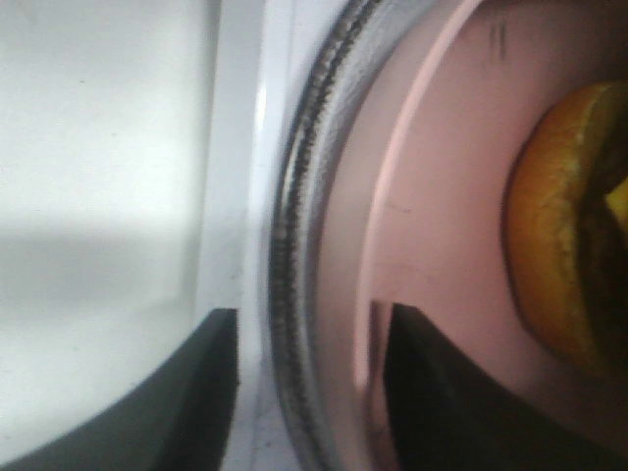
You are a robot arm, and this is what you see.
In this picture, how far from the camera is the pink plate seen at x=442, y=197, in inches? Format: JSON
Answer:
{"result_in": 5.9}
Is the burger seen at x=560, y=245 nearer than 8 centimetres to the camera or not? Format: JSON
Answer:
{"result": false}
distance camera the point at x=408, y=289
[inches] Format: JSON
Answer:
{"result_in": 5.7}
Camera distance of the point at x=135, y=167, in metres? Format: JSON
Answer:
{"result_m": 0.153}
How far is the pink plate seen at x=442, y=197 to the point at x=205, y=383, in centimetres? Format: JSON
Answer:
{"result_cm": 9.4}
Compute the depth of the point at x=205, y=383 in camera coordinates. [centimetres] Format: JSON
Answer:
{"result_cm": 8.6}
